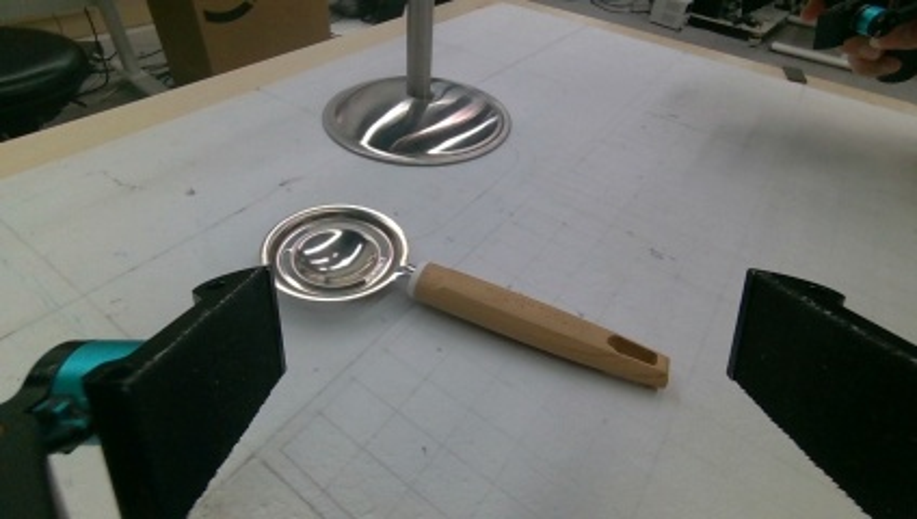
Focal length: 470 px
The longest side of the handle at (459, 295) is approximately 122 millimeters.
In this image, the depth of the handle at (459, 295) is roughly 215 millimeters.
The true width of the handle at (459, 295) is 19 millimeters.
The distance between the lens and the scoop is 244 millimeters.
